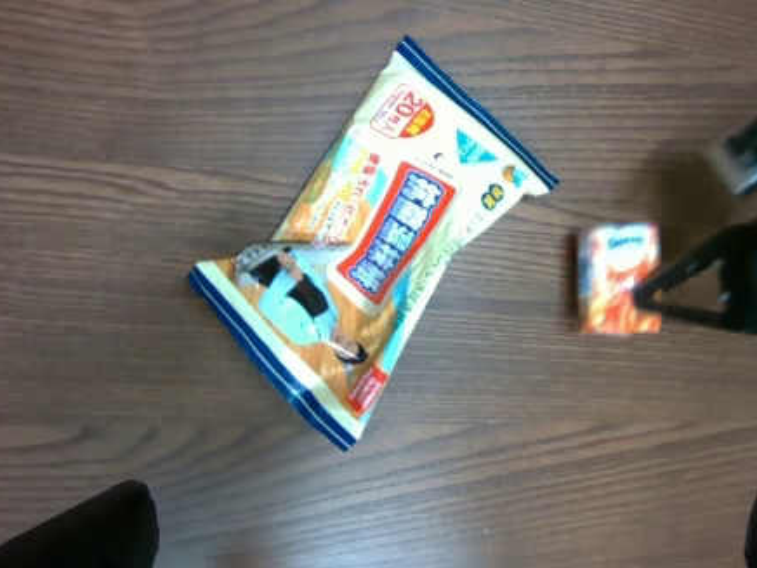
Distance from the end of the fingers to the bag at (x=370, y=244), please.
26.9 centimetres away.
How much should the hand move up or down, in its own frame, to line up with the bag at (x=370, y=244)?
Move 4.3 centimetres down.
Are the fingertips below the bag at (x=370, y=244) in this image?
Yes.
